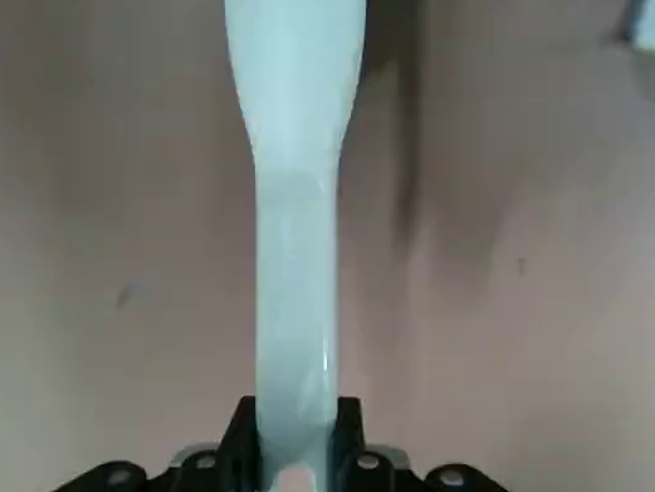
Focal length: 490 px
What's the z-distance of pixel 543,326 from the camera? Roughly is fine. 24 centimetres or so.
Camera-wise, pixel 247,15 or pixel 152,222, which is closer? The nearer one is pixel 247,15.
By how much does the camera's distance to pixel 345,72 exceed its distance to pixel 73,487? Roughly is fine. Pixel 345,72 is farther by 3 centimetres.
How far do you reckon pixel 247,15 is from pixel 543,326? Roughly is fine. Around 20 centimetres, point to point.
How far does pixel 14,87 lie from the point of view of this shot? Roughly is fine. It's 21 centimetres away.
Compute the depth of pixel 367,195 in camera coordinates. Roughly is fine. About 22 centimetres.
what is distance between pixel 14,87 and pixel 73,487
Roughly is fine. My estimate is 18 centimetres.
how far apart pixel 345,72 and pixel 367,195
Roughly is fine. Best guess: 9 centimetres.
